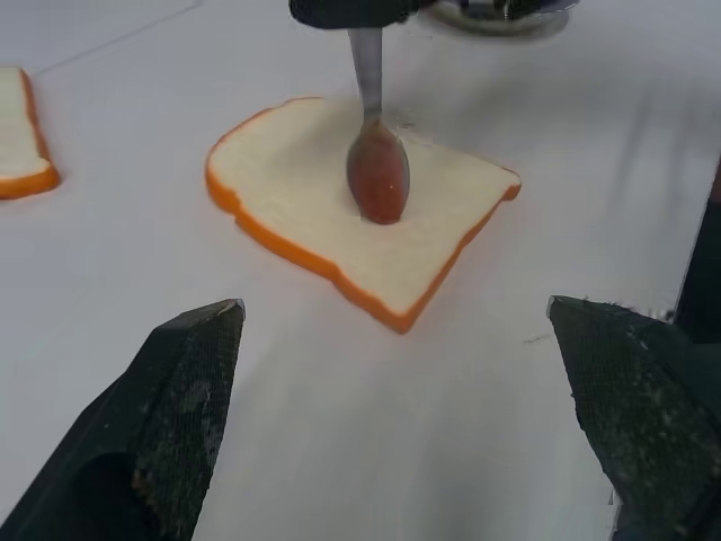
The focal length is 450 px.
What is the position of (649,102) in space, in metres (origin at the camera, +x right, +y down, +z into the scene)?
(0.191, -0.115, 0.291)

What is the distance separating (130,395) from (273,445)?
3.73 inches

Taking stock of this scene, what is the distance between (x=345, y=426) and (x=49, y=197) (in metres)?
0.19

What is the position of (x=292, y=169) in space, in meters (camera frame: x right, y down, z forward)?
(-0.034, -0.052, 0.222)

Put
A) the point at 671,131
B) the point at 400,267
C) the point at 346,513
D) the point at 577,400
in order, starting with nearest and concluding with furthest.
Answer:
the point at 577,400, the point at 346,513, the point at 400,267, the point at 671,131

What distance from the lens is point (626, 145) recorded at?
26.1 centimetres

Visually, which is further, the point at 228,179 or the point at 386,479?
the point at 228,179

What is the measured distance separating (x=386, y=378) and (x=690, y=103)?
0.943 feet

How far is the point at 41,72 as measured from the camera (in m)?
0.29

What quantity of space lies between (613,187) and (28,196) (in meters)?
0.30

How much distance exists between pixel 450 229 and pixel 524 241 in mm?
39

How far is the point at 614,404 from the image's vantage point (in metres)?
0.08

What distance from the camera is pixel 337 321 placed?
0.18m

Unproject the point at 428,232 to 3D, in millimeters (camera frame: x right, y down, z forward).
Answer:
(30, -19, 199)

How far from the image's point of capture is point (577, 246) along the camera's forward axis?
211 millimetres

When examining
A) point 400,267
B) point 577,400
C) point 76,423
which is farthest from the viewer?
point 400,267

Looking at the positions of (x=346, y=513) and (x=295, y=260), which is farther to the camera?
(x=295, y=260)

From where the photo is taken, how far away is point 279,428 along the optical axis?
15.3cm

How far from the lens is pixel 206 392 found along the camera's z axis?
3.10 inches

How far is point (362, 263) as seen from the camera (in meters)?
0.19

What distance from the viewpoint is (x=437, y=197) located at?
21.3 centimetres

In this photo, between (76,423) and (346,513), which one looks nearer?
(76,423)

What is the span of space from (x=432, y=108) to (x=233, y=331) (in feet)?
0.74
